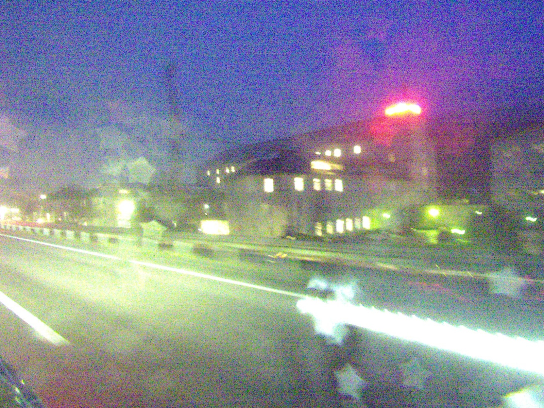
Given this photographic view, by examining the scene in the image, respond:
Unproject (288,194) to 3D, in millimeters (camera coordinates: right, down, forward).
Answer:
(2340, -1354, 48602)

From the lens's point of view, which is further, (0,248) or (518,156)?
(518,156)

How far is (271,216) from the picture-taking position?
49.6 meters

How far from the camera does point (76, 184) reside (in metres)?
68.8

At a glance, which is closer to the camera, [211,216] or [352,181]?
[352,181]

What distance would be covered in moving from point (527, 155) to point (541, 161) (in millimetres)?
2346

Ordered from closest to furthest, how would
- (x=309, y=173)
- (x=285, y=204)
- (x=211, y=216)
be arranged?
1. (x=285, y=204)
2. (x=309, y=173)
3. (x=211, y=216)

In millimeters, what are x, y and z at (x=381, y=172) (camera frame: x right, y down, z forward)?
(23306, -6609, 71940)

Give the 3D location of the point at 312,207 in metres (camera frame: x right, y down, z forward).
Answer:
(5.25, 0.44, 43.65)

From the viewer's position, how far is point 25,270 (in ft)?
28.8

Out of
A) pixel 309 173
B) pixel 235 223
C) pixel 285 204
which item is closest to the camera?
pixel 285 204

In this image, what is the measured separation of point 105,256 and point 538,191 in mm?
75176

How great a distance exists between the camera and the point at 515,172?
2553 inches

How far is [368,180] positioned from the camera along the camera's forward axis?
216 feet

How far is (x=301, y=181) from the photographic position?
167ft

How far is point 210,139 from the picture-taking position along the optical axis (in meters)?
20.2

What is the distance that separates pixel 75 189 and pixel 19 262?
66.9m

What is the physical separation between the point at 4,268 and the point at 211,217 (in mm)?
57315

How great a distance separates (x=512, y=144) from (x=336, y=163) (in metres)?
36.2

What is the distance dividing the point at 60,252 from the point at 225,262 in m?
11.8

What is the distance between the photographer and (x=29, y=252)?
12411 mm

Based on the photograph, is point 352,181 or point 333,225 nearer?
point 333,225

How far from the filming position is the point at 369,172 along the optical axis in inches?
2675
